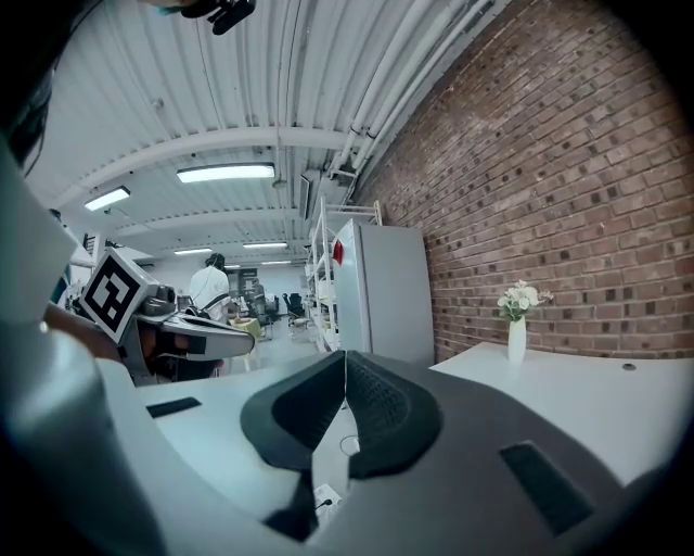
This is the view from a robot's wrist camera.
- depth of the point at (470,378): 47 centimeters
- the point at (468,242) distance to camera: 83 centimeters
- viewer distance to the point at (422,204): 116 centimeters
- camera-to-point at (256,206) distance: 307 centimeters
